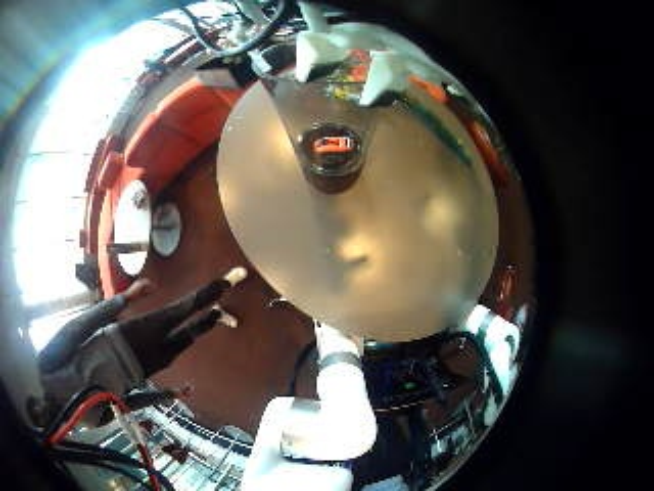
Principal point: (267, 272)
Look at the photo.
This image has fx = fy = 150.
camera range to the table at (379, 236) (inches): 10.1
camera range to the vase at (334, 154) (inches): 5.6
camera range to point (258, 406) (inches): 58.2
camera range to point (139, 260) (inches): 41.8
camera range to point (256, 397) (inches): 57.5
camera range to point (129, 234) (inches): 42.2
